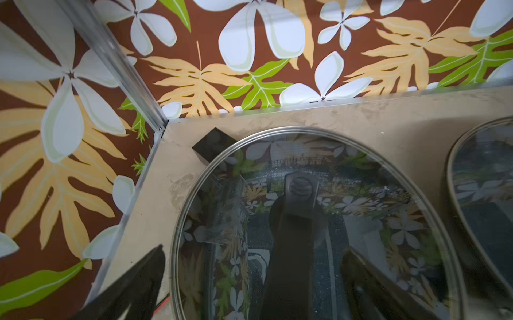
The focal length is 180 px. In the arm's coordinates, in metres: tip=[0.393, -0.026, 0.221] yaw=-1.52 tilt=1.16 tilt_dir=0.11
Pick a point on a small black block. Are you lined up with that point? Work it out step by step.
Small black block: at (213, 144)
Where the gripper would land if it went straight down: (274, 293)
Offset right in the image ~ -0.106 m
Offset up in the image ~ 0.234 m
Image right, in the arm's axes = (cos(yaw), sin(yaw)) = (cos(-1.52), sin(-1.52)) = (0.051, -0.999)
Image up, in the arm's axes = (-sin(yaw), cos(yaw)) = (0.999, 0.051)
Move = offset right * image right + offset up * image up = -0.106 * (0.051, -0.999) + 0.234 * (0.999, 0.051) = (0.228, 0.118) m
Target = tip + move = (0.393, -0.026) + (0.228, 0.118) = (0.621, 0.092) m
Distance to move = sqrt(0.228**2 + 0.118**2) = 0.257 m
Lined up (within 0.02 m)? 0.257 >= 0.02, so no
